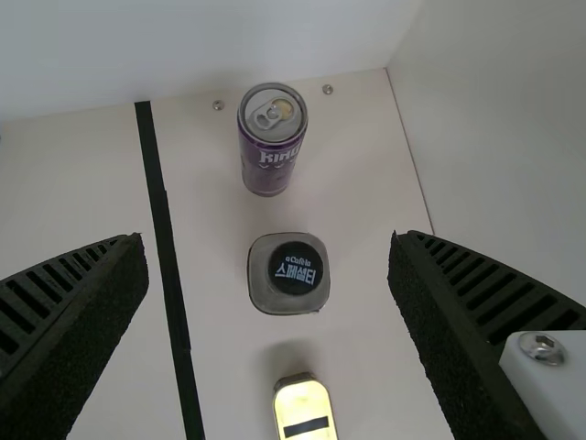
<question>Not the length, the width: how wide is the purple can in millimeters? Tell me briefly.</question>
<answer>To fit around the purple can, the fingers should spread 51 millimetres.</answer>
